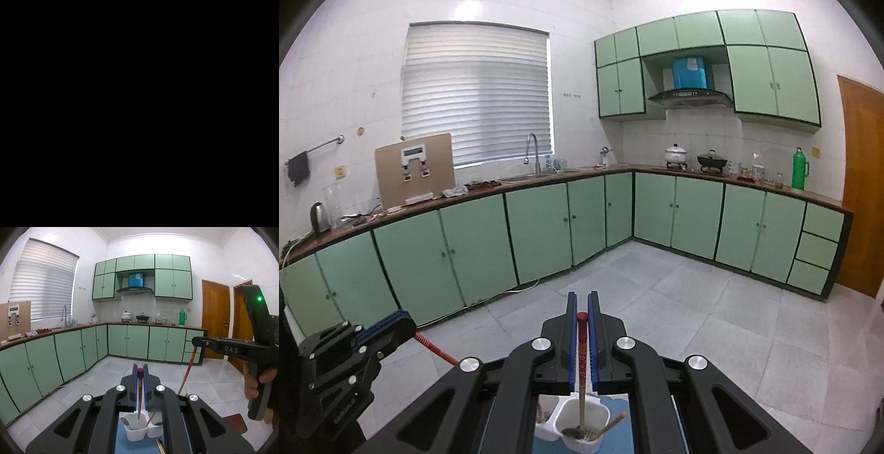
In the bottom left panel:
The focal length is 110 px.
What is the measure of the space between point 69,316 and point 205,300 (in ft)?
10.12

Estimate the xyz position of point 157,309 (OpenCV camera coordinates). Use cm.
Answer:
(42.9, -77.3, 248.5)

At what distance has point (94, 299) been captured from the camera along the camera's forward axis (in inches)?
93.83

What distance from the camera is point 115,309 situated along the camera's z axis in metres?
2.73

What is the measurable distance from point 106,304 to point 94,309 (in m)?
0.41

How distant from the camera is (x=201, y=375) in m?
1.62

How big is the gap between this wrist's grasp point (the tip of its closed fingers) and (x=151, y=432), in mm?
310

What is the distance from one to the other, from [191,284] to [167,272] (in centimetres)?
53.1

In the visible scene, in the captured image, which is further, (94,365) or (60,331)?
(94,365)

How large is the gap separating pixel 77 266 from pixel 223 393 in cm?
350.4

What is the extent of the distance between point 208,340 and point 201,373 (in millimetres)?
1971

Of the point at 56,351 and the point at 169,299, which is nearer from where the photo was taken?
the point at 56,351

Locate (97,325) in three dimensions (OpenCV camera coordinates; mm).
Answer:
(-812, -315, 1932)

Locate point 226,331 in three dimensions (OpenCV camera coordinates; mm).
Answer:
(2288, -260, 2163)

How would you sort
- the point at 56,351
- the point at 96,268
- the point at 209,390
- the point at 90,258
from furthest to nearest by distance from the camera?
the point at 96,268 → the point at 90,258 → the point at 209,390 → the point at 56,351

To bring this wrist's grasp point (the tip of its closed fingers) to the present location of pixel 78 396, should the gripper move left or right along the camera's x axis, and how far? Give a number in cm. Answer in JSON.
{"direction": "left", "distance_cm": 76.1}

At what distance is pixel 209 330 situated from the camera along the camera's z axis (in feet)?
7.49

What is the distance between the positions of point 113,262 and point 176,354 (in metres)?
2.54

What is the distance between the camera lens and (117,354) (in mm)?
2402

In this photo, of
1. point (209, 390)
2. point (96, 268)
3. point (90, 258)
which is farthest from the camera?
point (96, 268)

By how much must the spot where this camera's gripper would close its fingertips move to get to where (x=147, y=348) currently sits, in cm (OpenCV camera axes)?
(16.1, 10.0, 205.6)

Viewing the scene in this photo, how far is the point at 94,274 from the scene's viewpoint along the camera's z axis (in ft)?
7.18

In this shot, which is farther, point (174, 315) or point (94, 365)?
point (174, 315)

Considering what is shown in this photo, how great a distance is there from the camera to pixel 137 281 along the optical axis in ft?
7.06

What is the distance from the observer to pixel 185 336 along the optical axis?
194.2cm

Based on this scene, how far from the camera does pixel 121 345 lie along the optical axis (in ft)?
7.62

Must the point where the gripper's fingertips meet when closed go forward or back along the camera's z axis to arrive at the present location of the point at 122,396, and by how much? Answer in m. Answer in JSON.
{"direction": "back", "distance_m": 0.062}
